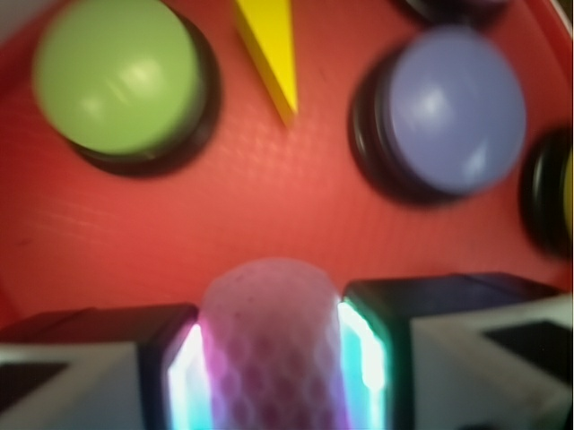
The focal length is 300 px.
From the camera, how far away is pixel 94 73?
0.113m

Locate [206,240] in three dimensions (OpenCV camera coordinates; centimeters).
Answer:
(-3.5, 1.1, 15.7)

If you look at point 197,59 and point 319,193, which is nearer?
point 197,59

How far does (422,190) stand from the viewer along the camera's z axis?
0.455ft

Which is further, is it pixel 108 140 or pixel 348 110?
pixel 348 110

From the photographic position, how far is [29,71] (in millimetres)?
143

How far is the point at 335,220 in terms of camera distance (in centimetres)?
16.1

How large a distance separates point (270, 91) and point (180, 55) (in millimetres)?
42

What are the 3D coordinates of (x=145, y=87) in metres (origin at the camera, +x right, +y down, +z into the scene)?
(-0.051, -0.053, 0.116)

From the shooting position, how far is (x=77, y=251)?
152 mm

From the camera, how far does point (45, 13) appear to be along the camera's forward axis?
139mm

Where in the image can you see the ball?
(269, 345)

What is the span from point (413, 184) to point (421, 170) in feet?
0.038

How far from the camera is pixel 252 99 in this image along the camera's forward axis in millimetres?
153

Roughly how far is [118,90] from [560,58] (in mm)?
257

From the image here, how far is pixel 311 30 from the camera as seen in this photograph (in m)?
0.152

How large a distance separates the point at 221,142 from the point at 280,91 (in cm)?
4.5
